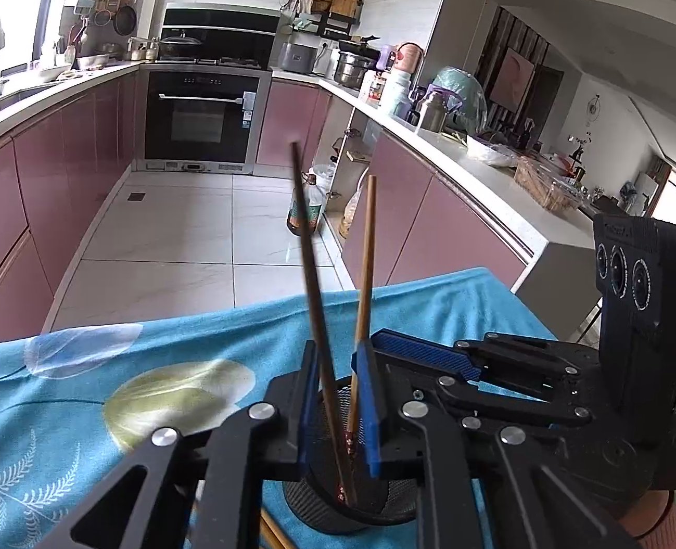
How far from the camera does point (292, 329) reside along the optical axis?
30.8 cm

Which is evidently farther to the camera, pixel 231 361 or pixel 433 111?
pixel 433 111

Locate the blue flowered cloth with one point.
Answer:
(74, 400)

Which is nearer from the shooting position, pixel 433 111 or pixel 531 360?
pixel 531 360

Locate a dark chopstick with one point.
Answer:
(308, 254)

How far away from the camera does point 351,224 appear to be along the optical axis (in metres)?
1.442

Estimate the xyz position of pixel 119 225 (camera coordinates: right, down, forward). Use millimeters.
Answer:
(-1188, -260, 1435)

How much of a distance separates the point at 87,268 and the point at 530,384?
1.611m

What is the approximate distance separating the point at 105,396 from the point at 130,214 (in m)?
1.722

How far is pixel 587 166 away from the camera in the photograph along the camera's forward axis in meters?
3.428

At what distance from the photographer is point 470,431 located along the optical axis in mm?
75

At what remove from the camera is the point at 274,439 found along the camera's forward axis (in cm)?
7.3

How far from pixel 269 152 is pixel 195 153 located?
21.46 inches

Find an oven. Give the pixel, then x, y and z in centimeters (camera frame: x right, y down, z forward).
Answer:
[201, 119], at (-92.2, -104.3, 184.4)

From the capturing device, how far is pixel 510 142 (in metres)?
2.230

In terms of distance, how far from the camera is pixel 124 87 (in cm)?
133.3

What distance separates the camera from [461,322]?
0.394 meters

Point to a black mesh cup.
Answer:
(349,504)

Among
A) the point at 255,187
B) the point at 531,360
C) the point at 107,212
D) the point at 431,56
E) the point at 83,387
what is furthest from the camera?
the point at 255,187

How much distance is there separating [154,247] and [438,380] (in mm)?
1598

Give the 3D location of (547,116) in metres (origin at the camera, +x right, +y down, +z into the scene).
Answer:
(2.816, -2.098, 3.239)
